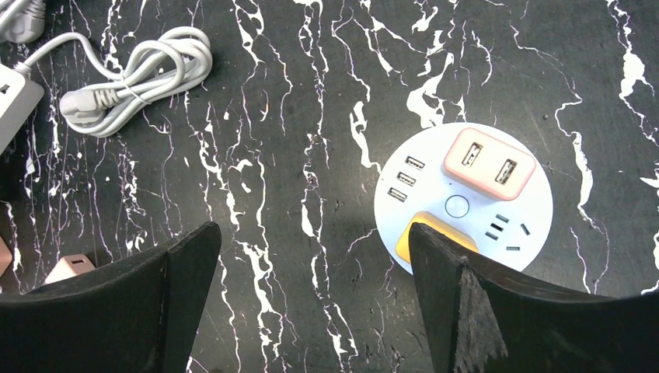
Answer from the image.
Which side border of the image, left or right, has less space between it and the round socket? right
Scanning the image from right to left, would you reach the pink plug after or before the gripper? before
If the camera had to face away from the pink plug, which way would it rotate, left or right? left
Is the gripper's right side, from the camera's view, the side facing the round socket? yes
